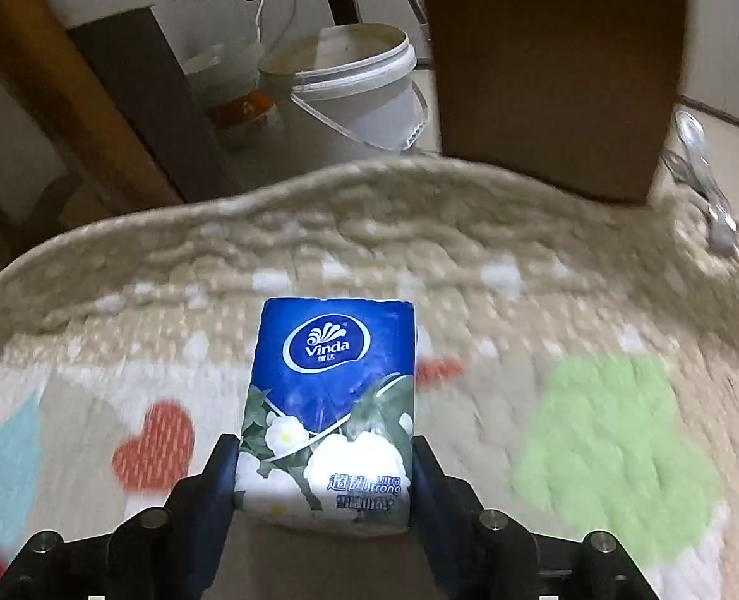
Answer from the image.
<question>Is point (403, 454) nearer the camera than point (134, 261) is? Write 1 for yes and 0 for no.</question>
<answer>1</answer>
<question>Depth estimate for the tissue pack at (330, 412), please. In centimetres, please. Tell me briefly.</question>
<answer>The depth is 10.2 cm.</answer>
<question>Say which is nearer to the lens: point (418, 547) or point (157, 449). Tell me briefly.</question>
<answer>Point (418, 547) is closer to the camera.</answer>
<question>please estimate depth for point (282, 263)
In centimetres, please. Tell me briefly.</question>
<answer>Depth: 15.9 cm.</answer>
<question>When you look at this photo, can you tell me which of the two, point (203, 210) or point (298, 372), is positioned farther away from the camera that took it? Tell me briefly.</question>
<answer>Point (203, 210) is further away.</answer>
<question>how far apart point (418, 547) and the tissue pack at (330, 412)
In centimetres, please. Tell me briefly.</question>
<answer>Looks like 5.3 cm.</answer>
